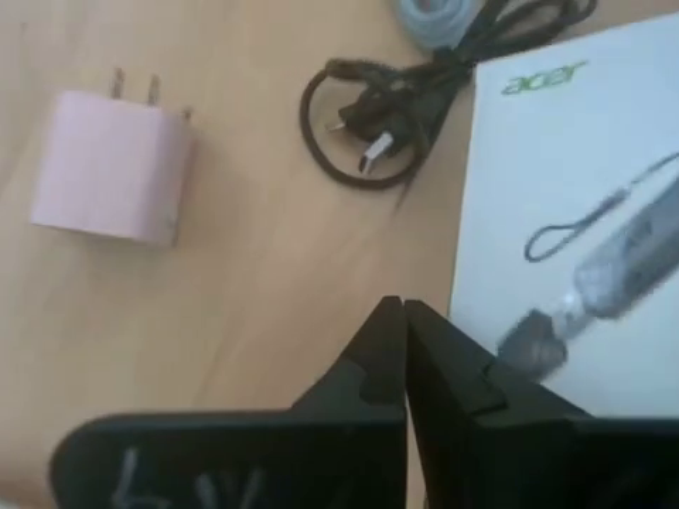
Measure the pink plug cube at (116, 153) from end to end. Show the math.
Actual span ≈ 4.3 cm
Edge pixels: (101, 235), (126, 101)
Apparent span = √((126 − 101)² + (235 − 101)²) = 136 px
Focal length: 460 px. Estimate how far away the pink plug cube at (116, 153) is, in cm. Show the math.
Depth = focal length × actual span / apparent span = 460 × 4.3 / 136 = 14.5 cm
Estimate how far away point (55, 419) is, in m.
0.157
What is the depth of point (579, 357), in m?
0.109
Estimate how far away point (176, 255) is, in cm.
16.7
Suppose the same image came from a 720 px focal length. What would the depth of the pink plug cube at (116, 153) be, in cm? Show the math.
Depth = focal length × actual span / apparent span = 720 × 4.3 / 136 = 22.8 cm
